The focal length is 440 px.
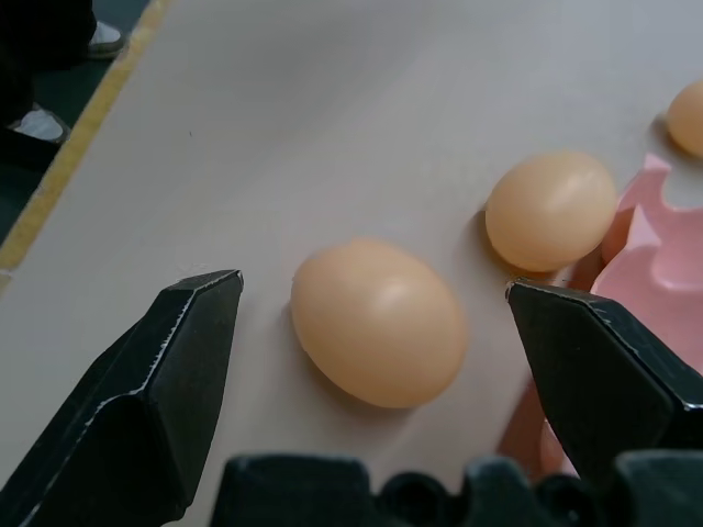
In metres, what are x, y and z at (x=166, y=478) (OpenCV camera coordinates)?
(-0.026, 0.032, 0.063)

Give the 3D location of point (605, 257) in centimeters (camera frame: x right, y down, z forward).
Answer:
(8.7, -0.2, 14.5)

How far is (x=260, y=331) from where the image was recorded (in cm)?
11.9

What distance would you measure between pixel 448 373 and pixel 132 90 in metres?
0.139

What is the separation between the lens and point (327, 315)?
0.102 meters

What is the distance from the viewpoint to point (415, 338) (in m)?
0.101

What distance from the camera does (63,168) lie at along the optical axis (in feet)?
0.426

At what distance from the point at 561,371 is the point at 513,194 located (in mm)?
73

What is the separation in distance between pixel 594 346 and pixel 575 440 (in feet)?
0.057

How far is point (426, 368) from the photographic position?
0.102 metres

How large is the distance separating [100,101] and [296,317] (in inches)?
4.09

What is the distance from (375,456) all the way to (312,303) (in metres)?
0.044

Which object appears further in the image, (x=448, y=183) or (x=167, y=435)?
(x=448, y=183)

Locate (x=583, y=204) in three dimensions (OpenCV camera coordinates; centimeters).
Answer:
(7.3, -1.8, 13.3)

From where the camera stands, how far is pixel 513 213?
135 mm

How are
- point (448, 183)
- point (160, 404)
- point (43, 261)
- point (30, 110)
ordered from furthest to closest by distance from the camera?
point (30, 110) > point (448, 183) > point (43, 261) > point (160, 404)

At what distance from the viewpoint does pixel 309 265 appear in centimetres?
11.0

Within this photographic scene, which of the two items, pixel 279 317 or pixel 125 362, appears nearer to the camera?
pixel 125 362

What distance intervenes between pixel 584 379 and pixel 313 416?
67mm

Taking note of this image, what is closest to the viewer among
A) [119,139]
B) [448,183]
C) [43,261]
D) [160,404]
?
[160,404]

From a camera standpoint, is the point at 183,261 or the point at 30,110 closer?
the point at 183,261

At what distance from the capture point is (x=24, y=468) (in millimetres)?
51

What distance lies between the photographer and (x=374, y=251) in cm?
10.6
